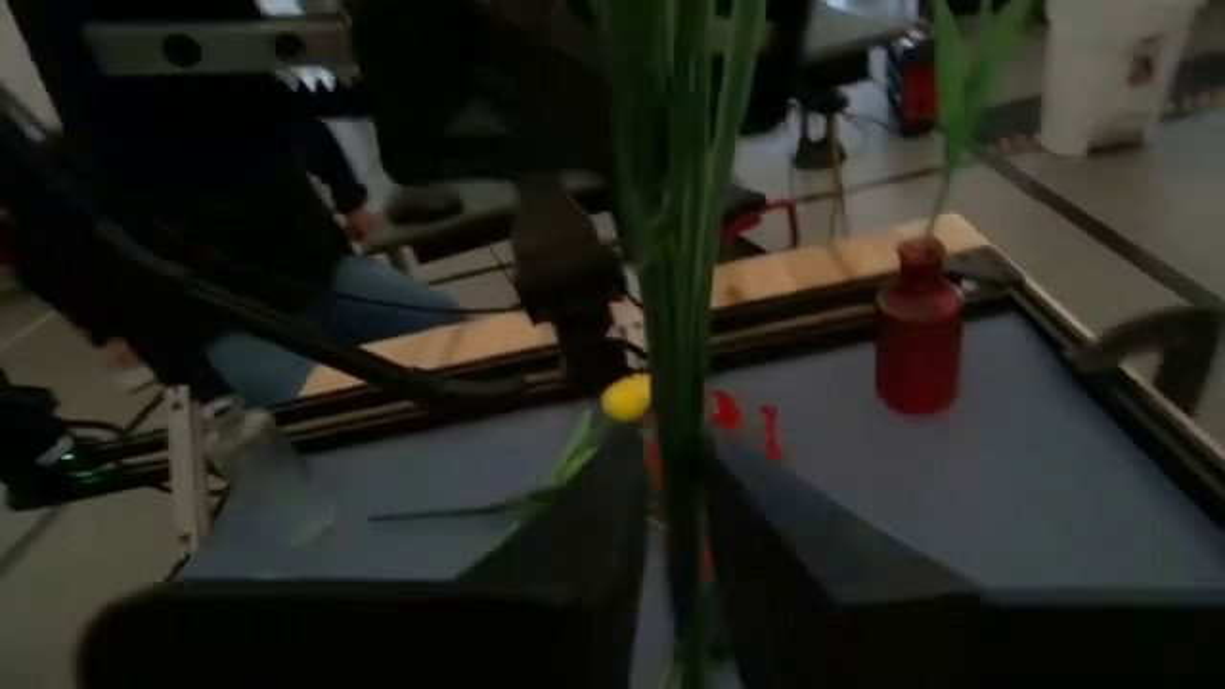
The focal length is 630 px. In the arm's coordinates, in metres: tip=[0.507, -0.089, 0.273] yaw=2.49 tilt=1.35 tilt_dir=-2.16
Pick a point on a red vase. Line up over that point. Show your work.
Red vase: pixel (919, 332)
Spot straight below the gripper: (677, 454)
Error right in the image ≈ 0.150 m
Error up in the image ≈ 0.279 m
Image right, in the arm's axes = (cos(yaw), sin(yaw)) = (cos(2.49), sin(2.49)) = (-0.795, 0.606)
Image up, in the arm's axes = (-sin(yaw), cos(yaw)) = (-0.606, -0.795)
Move = error right × image right + error up × image up = 0.150 × (-0.795, 0.606) + 0.279 × (-0.606, -0.795) = (-0.288, -0.131) m
New position = tip + move = (0.507, -0.089) + (-0.288, -0.131) = (0.219, -0.220) m
Length of the move = √((-0.288)² + (-0.131)²) = 0.316 m
Already lined up (within 0.02 m)? 0.316 ≥ 0.02, so no
